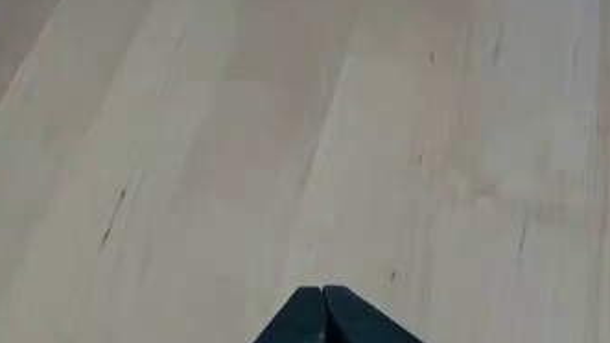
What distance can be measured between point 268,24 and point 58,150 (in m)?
0.10

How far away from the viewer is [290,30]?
0.26m

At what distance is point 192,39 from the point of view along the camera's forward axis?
257 millimetres

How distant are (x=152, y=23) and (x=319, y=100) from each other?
8.8cm

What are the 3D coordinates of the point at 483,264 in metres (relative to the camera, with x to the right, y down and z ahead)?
(0.057, 0.030, 0.196)

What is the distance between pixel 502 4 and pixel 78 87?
179 mm

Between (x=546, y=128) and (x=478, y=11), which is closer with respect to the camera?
(x=546, y=128)

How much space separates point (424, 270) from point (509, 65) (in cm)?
9.2

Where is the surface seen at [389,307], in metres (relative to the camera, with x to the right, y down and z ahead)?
(0.026, 0.043, 0.190)

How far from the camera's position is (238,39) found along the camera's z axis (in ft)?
0.84

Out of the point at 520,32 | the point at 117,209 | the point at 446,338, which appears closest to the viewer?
the point at 446,338

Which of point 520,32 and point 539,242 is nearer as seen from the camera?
point 539,242

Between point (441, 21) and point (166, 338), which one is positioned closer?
point (166, 338)

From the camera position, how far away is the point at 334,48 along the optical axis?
0.25 metres

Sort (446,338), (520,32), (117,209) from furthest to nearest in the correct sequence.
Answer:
(520,32), (117,209), (446,338)

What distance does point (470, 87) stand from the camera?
0.23 m

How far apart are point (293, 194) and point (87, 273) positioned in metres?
0.08

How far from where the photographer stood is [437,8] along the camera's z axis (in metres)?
0.26

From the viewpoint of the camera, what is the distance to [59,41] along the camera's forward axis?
0.26 meters

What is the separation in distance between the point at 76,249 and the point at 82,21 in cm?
11.6

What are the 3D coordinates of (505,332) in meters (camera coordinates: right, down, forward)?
(0.061, 0.049, 0.184)

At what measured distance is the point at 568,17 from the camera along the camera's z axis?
0.820ft

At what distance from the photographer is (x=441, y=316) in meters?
0.19
